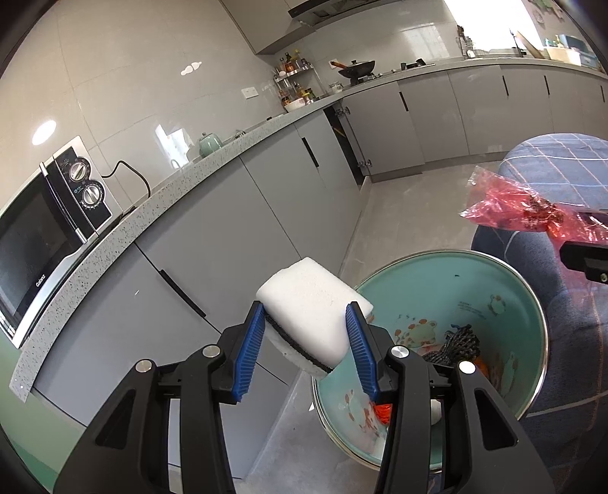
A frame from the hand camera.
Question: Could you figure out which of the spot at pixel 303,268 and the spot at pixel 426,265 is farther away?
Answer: the spot at pixel 426,265

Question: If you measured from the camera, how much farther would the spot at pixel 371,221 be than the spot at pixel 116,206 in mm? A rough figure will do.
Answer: 996 millimetres

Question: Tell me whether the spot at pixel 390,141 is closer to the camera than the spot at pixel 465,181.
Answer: no

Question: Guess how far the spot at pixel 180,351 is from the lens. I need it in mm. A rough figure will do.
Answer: 432 millimetres

